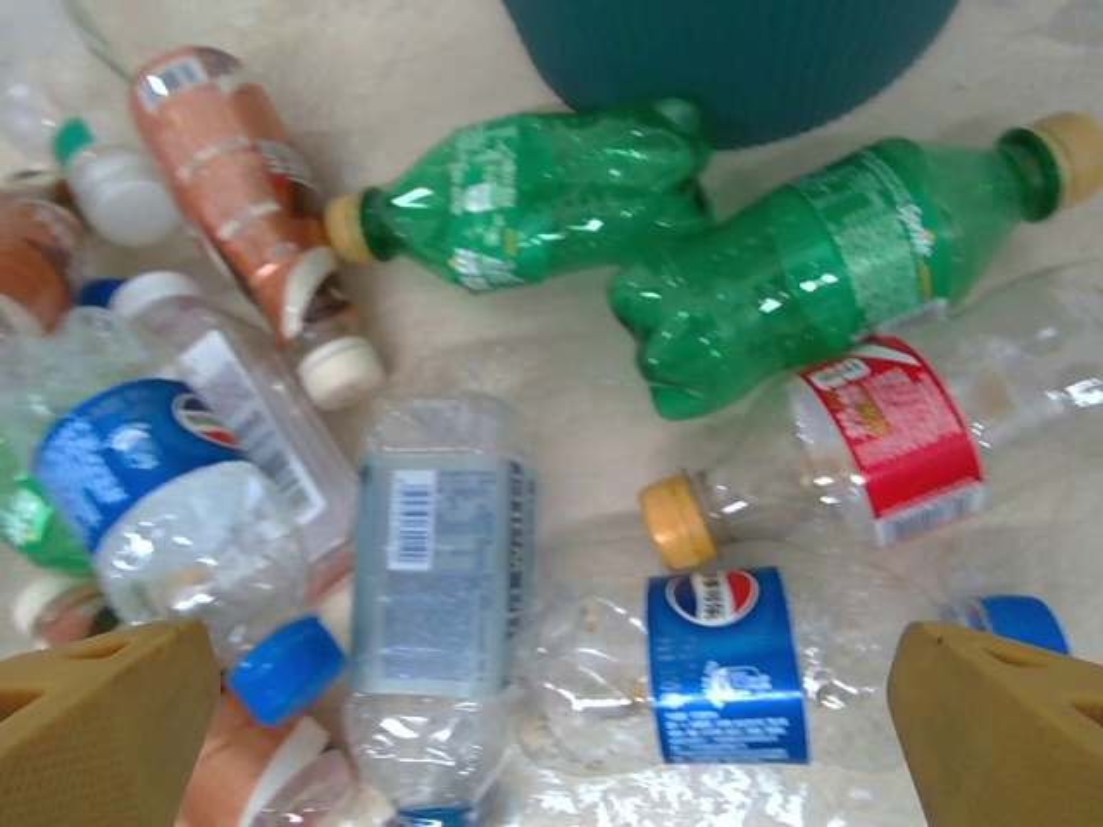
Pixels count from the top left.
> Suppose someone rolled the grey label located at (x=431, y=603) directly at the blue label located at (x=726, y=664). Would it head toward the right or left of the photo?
right
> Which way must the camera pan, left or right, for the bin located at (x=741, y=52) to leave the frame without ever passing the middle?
left
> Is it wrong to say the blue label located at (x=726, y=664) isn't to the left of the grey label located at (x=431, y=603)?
no
